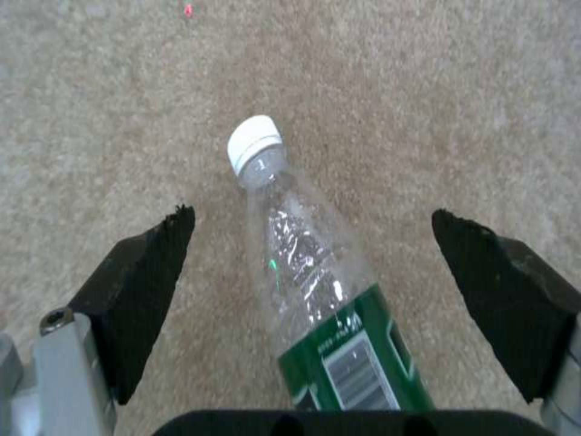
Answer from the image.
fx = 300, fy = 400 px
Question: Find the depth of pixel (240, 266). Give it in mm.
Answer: 182

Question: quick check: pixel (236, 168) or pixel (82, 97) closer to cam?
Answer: pixel (236, 168)

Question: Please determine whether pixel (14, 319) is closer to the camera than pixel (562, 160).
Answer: yes

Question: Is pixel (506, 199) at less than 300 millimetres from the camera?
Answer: yes

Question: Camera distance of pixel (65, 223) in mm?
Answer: 177

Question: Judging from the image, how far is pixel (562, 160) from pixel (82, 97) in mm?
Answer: 339

